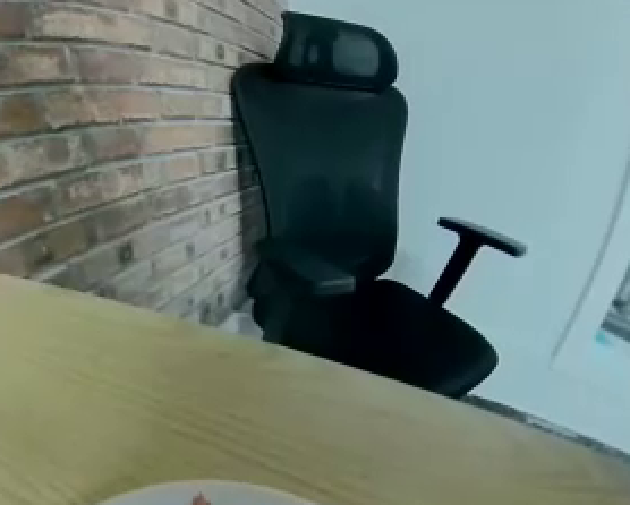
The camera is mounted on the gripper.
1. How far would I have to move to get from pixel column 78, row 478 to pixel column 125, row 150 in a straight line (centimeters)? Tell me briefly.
Straight line: 52.7 centimetres.
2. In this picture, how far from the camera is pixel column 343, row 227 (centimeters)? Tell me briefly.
About 100.3 centimetres from the camera.
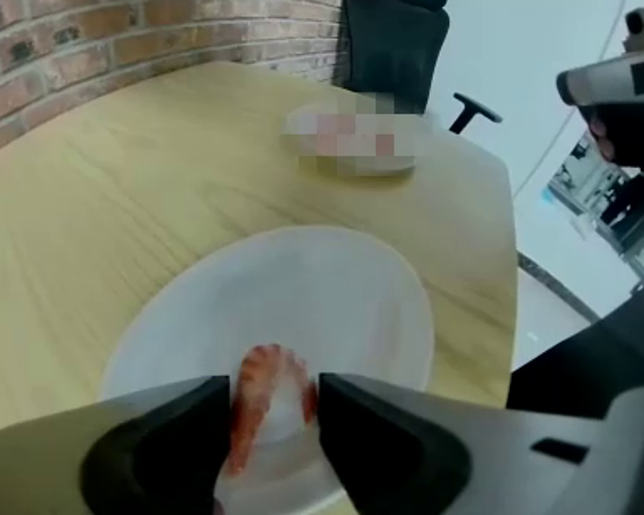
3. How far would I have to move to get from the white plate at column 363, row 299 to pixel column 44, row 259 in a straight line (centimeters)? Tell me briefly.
Straight line: 21.7 centimetres.
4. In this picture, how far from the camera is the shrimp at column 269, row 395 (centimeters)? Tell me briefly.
About 10.5 centimetres from the camera.
